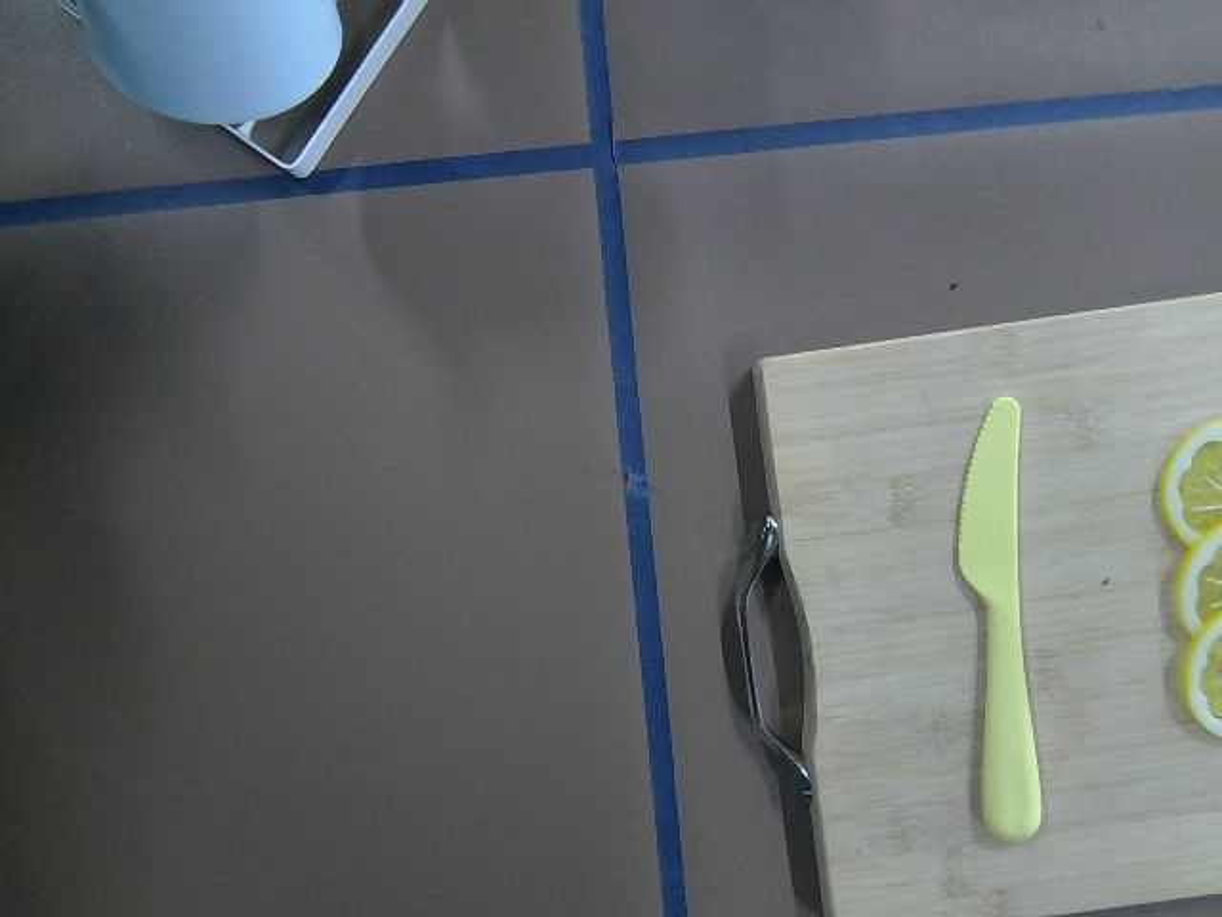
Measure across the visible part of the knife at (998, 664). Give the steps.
True size: about 17.1 cm
Edge pixels: (984, 416), (1008, 841)
Size in pixels = sqrt((1008 - 984)^2 + (841 - 416)^2) = 426 px
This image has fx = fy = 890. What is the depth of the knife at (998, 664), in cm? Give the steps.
Depth = focal length * true size / size in pixels = 890 * 17.1 / 426 = 35.7 cm
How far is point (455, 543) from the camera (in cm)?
36.6
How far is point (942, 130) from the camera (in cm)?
36.3
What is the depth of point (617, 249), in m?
0.364
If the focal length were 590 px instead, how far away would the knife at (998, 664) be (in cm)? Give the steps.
Depth = focal length * true size / size in pixels = 590 * 17.1 / 426 = 23.7 cm
